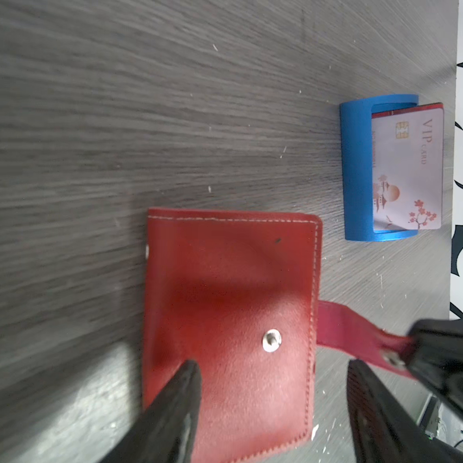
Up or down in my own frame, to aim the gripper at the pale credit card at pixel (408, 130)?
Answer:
In the tool frame, pointing straight at the pale credit card at pixel (408, 130) requires the gripper to move up.
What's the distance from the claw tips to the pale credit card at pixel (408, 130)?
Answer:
That's about 19.5 cm.
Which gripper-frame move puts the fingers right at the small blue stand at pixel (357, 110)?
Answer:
7.1 cm right, 7.3 cm up and 15.6 cm forward from the fingertips.
